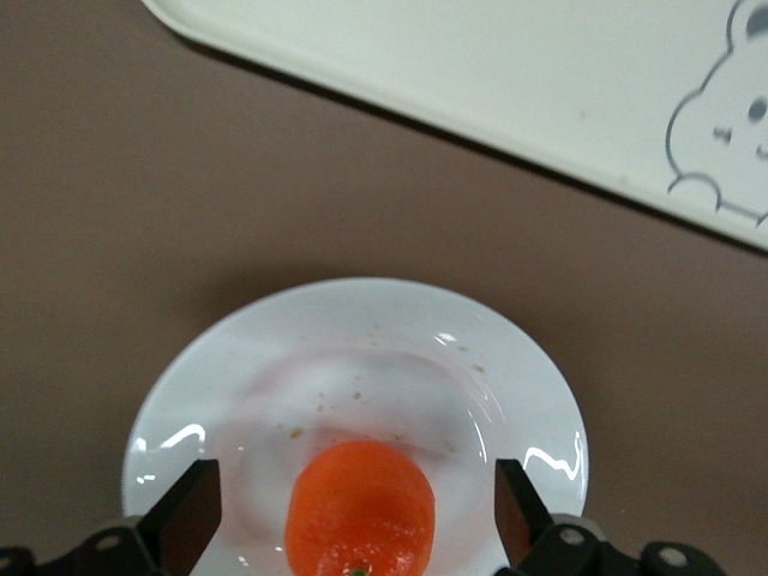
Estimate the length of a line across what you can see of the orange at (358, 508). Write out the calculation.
Actual size ≈ 7.2 cm
Endpoints: (289, 508), (435, 508)
Apparent size = 435 - 289 = 146 px
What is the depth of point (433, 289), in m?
0.209
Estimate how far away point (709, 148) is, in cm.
22.8
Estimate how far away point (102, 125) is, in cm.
20.5
